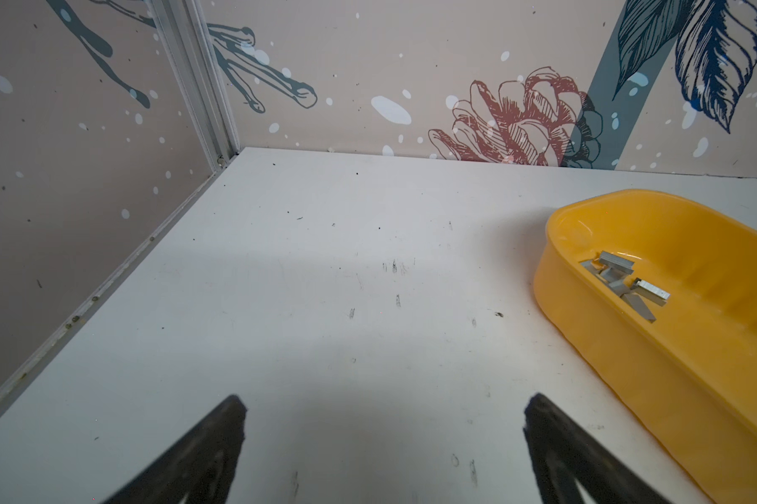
required lateral move for the staples @ (624, 280) ... right
the tray @ (550, 280) lateral offset from jaws ... 0.126m to the right
